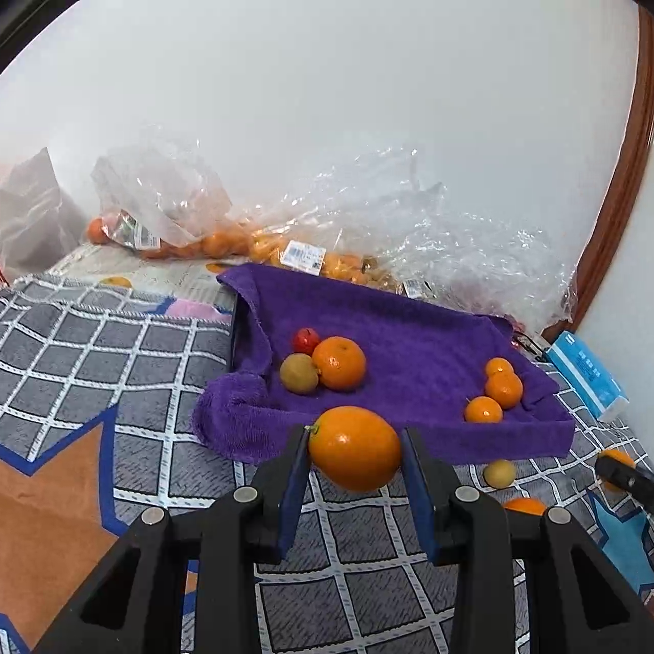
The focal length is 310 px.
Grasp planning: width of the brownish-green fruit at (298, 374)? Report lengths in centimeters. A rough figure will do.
3 centimeters.
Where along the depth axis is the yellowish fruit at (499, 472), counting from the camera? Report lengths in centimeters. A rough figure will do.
20 centimeters.
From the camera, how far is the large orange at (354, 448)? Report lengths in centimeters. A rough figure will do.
10 centimeters.
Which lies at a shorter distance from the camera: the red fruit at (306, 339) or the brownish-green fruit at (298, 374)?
The brownish-green fruit.
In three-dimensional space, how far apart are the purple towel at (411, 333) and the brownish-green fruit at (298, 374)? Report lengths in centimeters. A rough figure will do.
20 centimeters.
